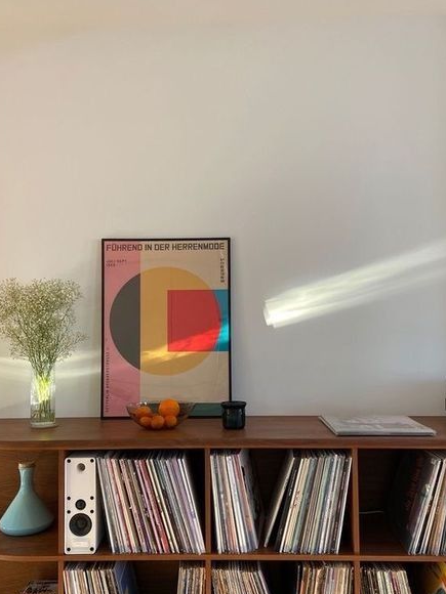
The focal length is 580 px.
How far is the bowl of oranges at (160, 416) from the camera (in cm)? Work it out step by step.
Endpoints: (129, 416), (192, 406)
Actual span: about 20.0 cm
Span in pixels = sqrt((192 - 129)^2 + (416 - 406)^2) = 64 px
Depth = focal length * actual span / span in pixels = 580 * 20.0 / 64 = 181.2 cm
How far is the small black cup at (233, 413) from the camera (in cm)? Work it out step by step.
Endpoints: (233, 400), (233, 430)
Actual span: about 9.4 cm
Span in pixels = 430 - 400 = 30 px
Depth = focal length * actual span / span in pixels = 580 * 9.4 / 30 = 181.7 cm
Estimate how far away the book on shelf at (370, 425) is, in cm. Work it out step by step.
Endpoints: (325, 425), (428, 426)
Actual span: about 31.4 cm
Span in pixels = sqrt((428 - 325)^2 + (426 - 425)^2) = 103 px
Depth = focal length * actual span / span in pixels = 580 * 31.4 / 103 = 176.8 cm
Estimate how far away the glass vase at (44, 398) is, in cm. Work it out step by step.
Endpoints: (42, 373), (42, 428)
Actual span: about 18.2 cm
Span in pixels = 428 - 373 = 55 px
Depth = focal length * actual span / span in pixels = 580 * 18.2 / 55 = 191.9 cm
